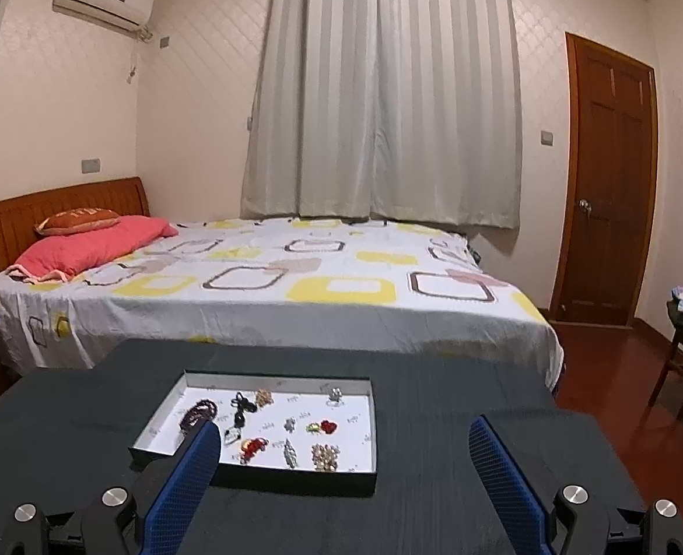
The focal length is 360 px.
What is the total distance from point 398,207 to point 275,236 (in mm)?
759

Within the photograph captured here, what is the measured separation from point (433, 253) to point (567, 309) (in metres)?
1.44

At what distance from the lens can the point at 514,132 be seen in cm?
183.1

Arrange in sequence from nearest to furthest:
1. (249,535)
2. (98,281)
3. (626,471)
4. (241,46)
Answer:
(249,535) → (626,471) → (98,281) → (241,46)

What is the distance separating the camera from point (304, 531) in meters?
0.31

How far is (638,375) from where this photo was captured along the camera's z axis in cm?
144.4

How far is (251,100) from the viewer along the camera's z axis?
2.04 m

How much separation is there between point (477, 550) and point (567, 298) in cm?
229.8

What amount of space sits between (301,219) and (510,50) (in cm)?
169.9

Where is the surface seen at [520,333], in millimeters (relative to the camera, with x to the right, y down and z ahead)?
(396, 114, 715)

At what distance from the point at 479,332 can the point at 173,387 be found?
61.5 cm

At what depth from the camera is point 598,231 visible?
193.8cm

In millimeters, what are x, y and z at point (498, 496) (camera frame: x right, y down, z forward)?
(45, 60, 79)

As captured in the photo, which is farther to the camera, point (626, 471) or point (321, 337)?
point (321, 337)

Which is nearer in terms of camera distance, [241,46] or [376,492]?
[376,492]

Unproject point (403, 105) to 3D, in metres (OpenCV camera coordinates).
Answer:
(0.348, -0.998, 1.866)

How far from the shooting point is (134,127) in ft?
6.97

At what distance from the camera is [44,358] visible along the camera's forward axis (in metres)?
0.90

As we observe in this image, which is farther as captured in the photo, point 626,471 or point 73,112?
point 73,112

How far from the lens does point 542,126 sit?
72.47 inches

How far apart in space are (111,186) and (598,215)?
10.416ft

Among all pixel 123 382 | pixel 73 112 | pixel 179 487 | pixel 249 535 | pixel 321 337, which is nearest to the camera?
pixel 179 487

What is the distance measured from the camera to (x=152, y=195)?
7.442 ft
